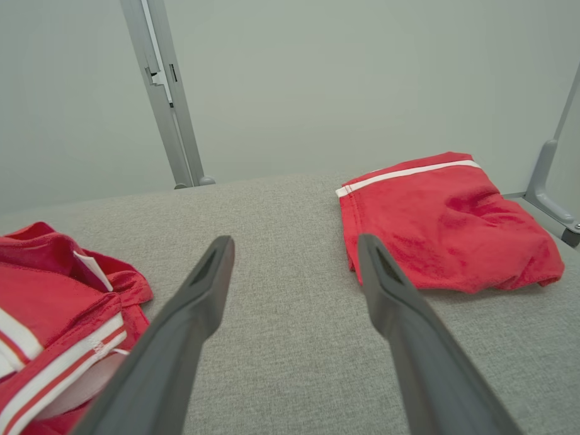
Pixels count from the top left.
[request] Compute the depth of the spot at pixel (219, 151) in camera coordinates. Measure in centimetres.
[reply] It's about 75.9cm away.
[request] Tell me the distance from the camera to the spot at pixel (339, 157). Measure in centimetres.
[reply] About 81.0cm.
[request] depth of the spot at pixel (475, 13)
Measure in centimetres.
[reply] Somewhere near 67.2cm.
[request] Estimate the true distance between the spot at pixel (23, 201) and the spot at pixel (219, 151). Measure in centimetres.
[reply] The distance is about 49.9cm.
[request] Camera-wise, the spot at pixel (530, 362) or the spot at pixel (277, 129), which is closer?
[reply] The spot at pixel (530, 362) is closer.
